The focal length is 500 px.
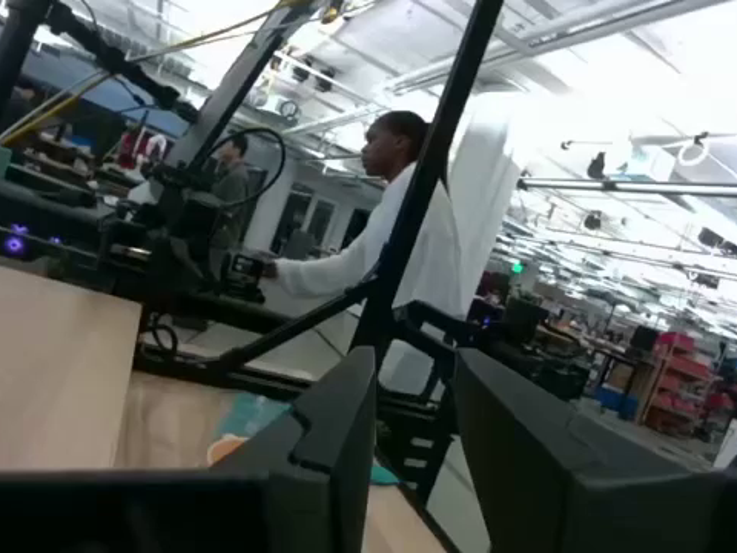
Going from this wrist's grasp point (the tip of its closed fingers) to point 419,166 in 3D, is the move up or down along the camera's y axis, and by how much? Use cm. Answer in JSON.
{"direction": "up", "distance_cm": 17.4}

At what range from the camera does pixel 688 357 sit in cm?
438.1

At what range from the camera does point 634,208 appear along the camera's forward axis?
4.615m

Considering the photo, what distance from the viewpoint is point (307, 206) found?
166.65 inches

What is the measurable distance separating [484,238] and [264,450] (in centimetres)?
343.7

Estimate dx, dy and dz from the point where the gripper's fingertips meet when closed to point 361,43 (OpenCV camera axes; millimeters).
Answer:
(-69, -1997, 4127)

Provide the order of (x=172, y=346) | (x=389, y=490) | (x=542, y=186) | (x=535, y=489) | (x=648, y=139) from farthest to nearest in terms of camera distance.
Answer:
1. (x=542, y=186)
2. (x=648, y=139)
3. (x=172, y=346)
4. (x=389, y=490)
5. (x=535, y=489)

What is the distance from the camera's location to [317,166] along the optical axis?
4.192 meters

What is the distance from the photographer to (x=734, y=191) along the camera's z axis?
3971mm

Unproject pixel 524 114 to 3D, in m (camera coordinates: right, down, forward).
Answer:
(1.072, -1.113, 3.416)

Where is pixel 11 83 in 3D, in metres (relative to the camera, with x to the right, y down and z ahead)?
(-0.599, -0.323, 0.832)

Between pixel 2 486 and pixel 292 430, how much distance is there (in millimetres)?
37

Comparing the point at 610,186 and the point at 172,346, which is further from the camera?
the point at 610,186

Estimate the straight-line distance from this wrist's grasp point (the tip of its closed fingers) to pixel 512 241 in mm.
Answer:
5035

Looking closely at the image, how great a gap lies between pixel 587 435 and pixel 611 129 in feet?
15.572

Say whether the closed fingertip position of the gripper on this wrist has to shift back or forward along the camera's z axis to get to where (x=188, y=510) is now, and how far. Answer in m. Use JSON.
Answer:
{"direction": "back", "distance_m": 0.075}

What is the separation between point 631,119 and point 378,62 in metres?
2.167

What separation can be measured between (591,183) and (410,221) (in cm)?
439.0

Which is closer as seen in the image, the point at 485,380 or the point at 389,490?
the point at 485,380

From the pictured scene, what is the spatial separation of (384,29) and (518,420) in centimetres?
431.9

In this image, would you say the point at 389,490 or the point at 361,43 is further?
the point at 361,43

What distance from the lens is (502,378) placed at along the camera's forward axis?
8.6 centimetres

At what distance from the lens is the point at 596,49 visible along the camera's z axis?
3.307 meters

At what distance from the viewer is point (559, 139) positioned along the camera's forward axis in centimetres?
447.0

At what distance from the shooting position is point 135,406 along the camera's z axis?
46.4cm

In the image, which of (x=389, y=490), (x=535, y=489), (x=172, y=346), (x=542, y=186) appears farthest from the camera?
(x=542, y=186)

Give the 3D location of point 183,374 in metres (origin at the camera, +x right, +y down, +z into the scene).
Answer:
(-0.217, 0.114, 0.582)
